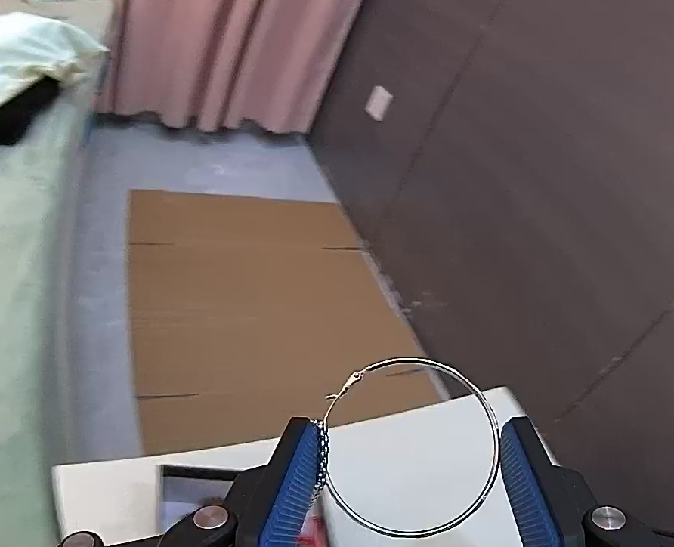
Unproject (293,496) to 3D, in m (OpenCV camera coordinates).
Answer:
(-0.011, 0.047, 0.092)

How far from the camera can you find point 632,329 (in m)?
0.653

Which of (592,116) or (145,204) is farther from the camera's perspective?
(145,204)

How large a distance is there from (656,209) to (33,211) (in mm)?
877

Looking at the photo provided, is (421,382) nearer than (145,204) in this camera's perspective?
Yes

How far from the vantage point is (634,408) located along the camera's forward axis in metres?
0.635

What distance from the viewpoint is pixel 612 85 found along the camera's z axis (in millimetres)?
685

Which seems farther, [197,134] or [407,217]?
[197,134]

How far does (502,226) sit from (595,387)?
0.387 metres

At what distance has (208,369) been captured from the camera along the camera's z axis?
35.52 inches

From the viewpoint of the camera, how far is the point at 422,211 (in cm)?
116.0

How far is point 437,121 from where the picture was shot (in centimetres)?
111.7

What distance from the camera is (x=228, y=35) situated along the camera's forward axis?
4.297 feet

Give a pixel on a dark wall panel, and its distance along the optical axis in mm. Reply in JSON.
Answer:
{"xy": [669, 160], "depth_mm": 594}

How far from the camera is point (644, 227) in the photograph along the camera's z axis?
638 millimetres

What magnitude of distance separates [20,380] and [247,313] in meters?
0.745

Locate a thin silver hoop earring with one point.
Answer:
(415, 449)

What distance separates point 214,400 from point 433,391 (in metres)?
0.503

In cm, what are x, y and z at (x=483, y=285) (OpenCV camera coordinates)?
(31.4, 2.4, 96.9)
